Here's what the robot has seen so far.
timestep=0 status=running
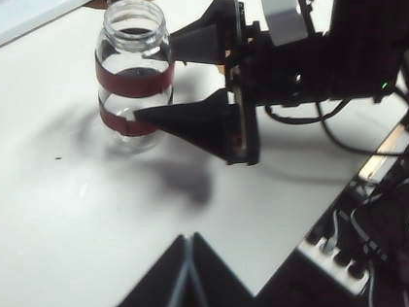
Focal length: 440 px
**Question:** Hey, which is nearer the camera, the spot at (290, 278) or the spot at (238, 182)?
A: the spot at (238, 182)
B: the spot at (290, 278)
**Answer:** A

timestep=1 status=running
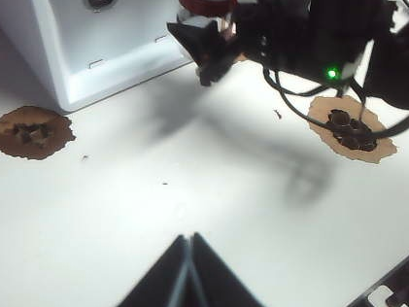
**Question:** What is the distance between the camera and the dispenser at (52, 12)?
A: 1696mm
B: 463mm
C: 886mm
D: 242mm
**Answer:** B

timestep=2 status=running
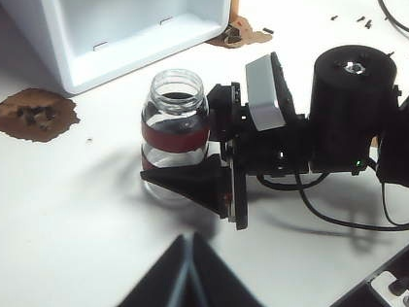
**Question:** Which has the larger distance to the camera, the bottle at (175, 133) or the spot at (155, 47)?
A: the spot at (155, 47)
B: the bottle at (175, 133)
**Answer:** A

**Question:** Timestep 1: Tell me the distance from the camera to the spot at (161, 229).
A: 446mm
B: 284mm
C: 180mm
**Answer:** A

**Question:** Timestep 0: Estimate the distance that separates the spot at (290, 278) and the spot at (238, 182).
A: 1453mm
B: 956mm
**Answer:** B

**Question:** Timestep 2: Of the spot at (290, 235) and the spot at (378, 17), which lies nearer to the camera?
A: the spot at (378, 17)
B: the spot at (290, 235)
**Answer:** B

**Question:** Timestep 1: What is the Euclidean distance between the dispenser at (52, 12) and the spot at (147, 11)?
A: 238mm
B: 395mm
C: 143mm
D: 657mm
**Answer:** C

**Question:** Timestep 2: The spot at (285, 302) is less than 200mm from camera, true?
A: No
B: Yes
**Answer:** A

